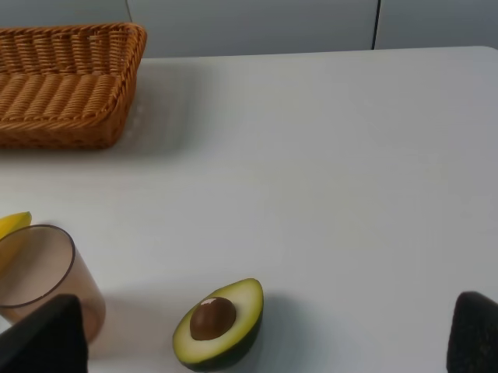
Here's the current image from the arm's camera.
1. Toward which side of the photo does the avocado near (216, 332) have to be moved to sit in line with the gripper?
right
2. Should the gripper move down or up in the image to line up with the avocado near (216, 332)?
down
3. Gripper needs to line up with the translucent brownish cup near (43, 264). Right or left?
left
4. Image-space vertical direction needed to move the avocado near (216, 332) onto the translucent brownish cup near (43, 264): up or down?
up
